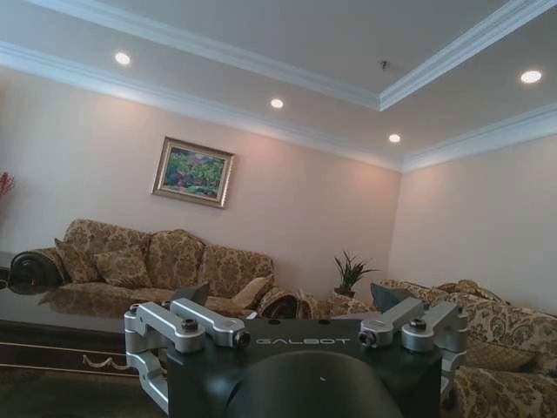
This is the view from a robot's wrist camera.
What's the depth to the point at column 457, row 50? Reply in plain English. 2.38 m.
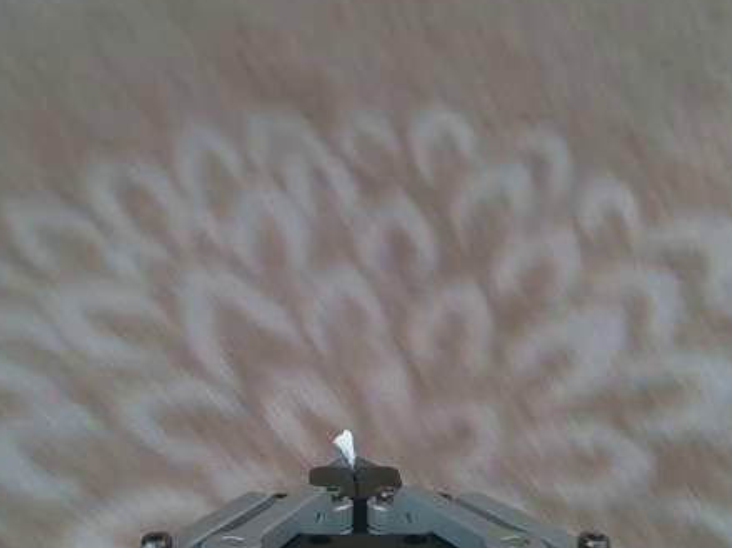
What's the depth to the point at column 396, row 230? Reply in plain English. 0.33 m.
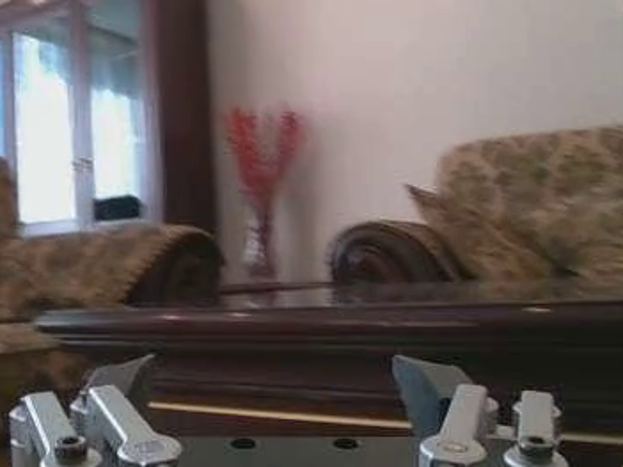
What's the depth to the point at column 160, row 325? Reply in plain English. 0.73 m.
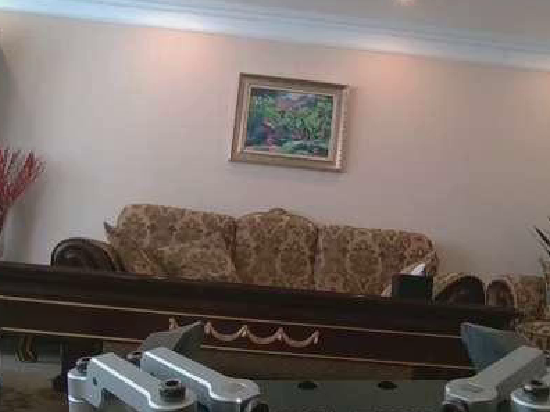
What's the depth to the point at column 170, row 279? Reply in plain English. 1.69 m.
